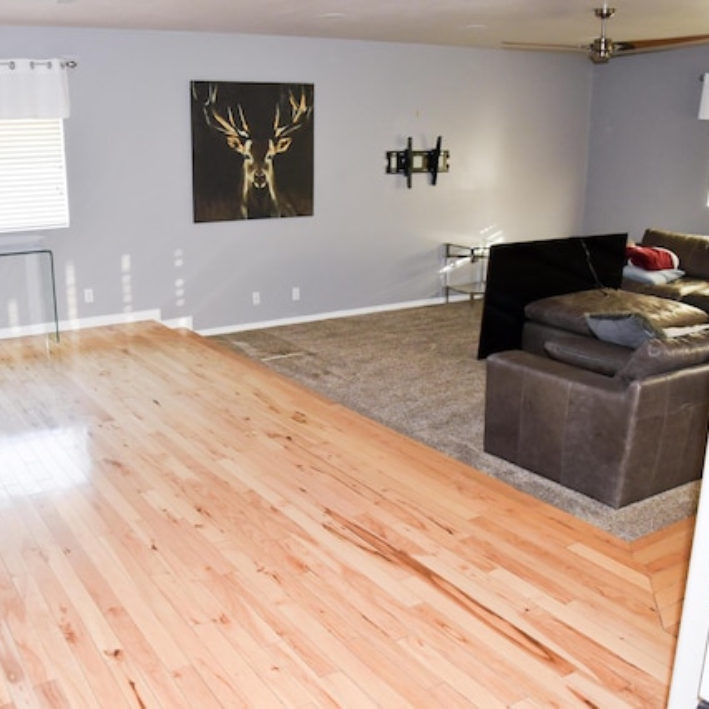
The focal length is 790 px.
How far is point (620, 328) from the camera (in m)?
3.86
